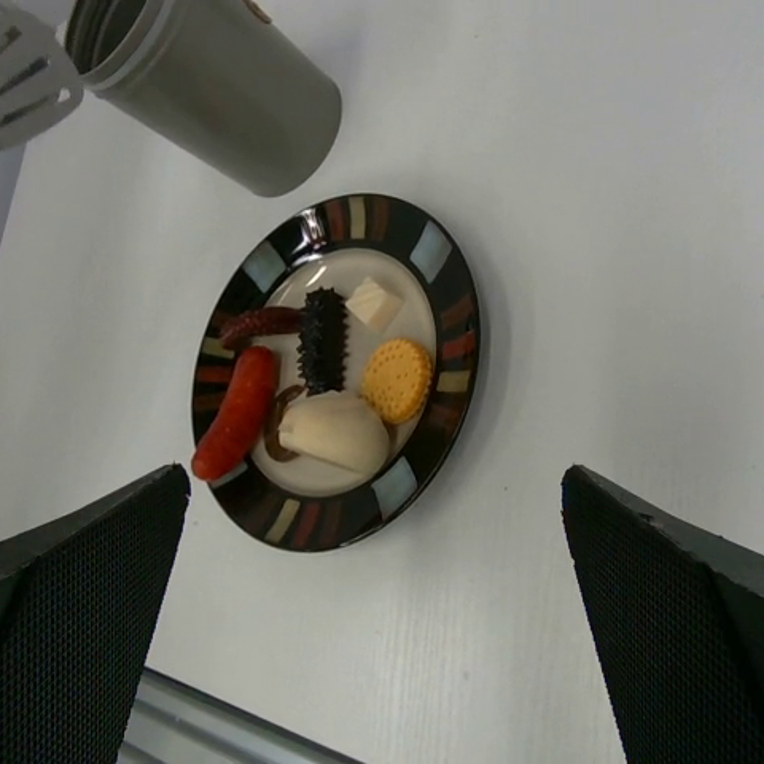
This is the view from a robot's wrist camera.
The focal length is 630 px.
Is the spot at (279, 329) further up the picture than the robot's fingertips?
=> Yes.
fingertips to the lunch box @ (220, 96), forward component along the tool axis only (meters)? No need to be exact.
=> ~0.31 m.
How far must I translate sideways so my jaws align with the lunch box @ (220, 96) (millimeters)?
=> Left by 100 mm.
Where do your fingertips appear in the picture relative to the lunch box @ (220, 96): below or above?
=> Below.
